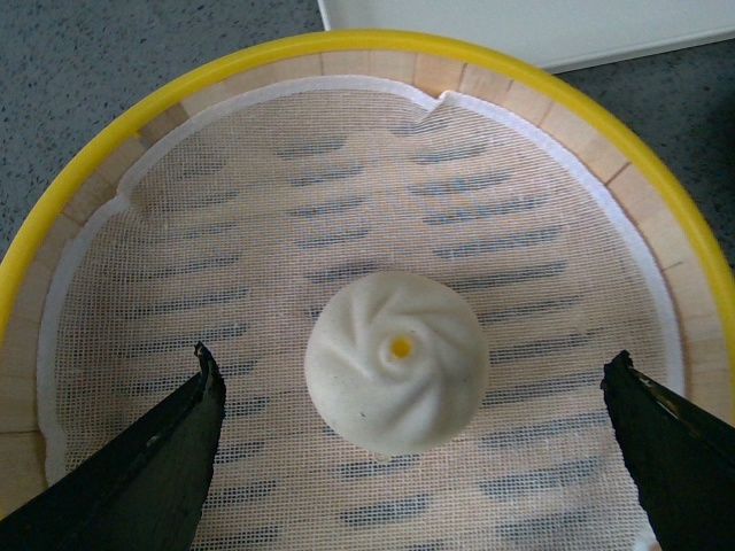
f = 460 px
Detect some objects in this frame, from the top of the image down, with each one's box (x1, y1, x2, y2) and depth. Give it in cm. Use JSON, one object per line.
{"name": "white tray", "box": [318, 0, 735, 72], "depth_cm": 22.6}
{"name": "round bamboo steamer basket", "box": [0, 31, 735, 517], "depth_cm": 13.8}
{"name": "white steamed bun", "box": [304, 272, 488, 455], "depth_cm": 12.1}

